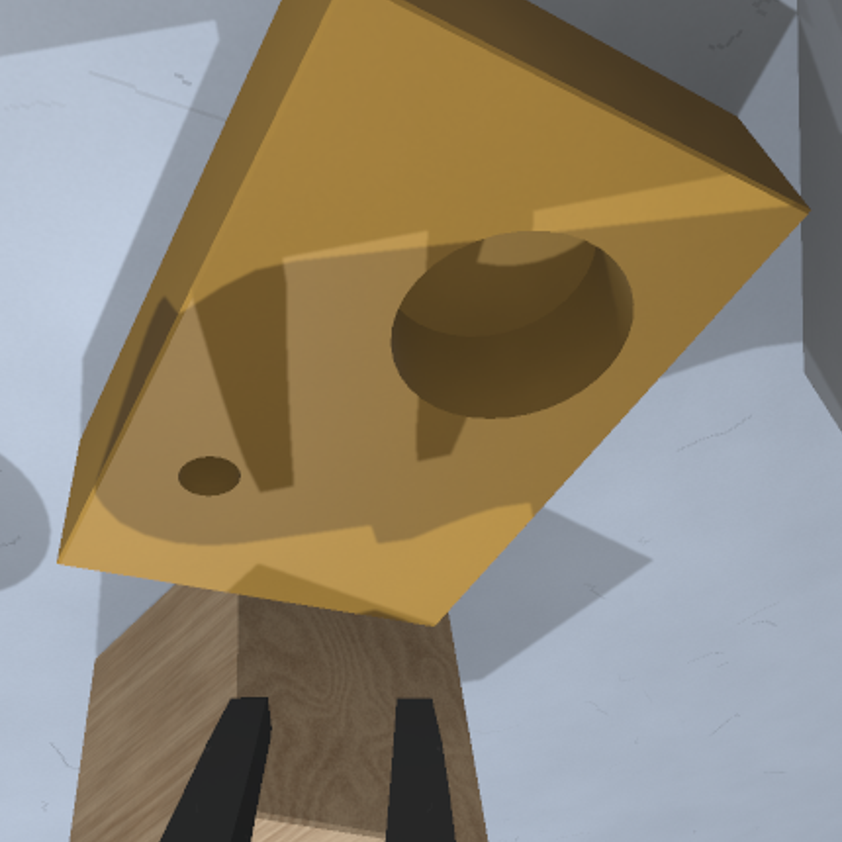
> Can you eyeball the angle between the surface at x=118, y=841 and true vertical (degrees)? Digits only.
0
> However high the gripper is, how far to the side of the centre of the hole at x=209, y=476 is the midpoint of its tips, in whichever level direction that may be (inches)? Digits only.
1.0
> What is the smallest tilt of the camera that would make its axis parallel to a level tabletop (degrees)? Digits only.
43
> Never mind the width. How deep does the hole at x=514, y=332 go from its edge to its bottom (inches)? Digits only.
0.7
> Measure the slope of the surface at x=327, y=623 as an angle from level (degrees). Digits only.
90
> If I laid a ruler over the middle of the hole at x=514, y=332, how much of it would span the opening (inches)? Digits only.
1.2
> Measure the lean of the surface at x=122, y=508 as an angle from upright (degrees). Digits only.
90
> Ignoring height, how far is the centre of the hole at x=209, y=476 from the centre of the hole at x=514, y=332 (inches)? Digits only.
1.8
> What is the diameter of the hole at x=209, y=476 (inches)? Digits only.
0.3
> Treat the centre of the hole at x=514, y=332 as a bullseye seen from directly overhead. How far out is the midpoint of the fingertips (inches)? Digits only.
2.0
